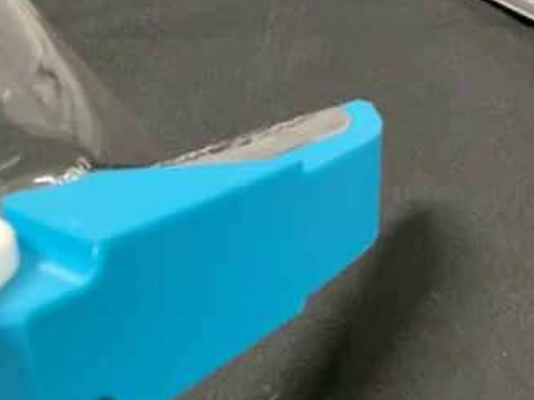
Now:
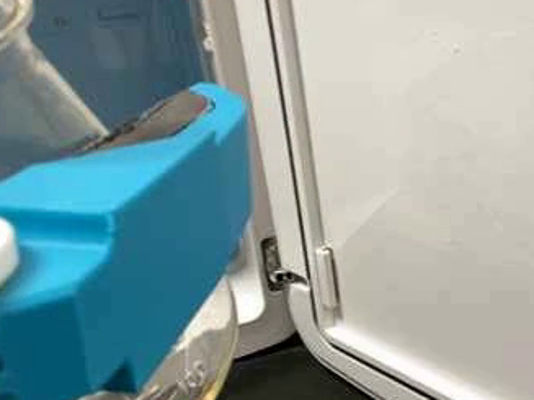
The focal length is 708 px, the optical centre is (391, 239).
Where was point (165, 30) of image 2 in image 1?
out of view
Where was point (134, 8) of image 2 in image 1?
out of view
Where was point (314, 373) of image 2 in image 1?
out of view
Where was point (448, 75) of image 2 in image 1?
out of view
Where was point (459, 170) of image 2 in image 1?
out of view
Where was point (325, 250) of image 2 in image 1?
out of view
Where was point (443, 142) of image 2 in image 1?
out of view
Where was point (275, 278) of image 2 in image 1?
out of view
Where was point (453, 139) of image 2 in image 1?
out of view
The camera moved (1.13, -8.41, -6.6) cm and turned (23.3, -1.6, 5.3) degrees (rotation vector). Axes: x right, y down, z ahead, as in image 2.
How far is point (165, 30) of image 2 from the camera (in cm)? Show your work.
Same point in image 1: out of view, so can't triangulate
Depth ≈ 54.3 cm
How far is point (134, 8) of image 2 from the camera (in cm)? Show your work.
Same point in image 1: out of view, so can't triangulate
Depth ≈ 53.1 cm
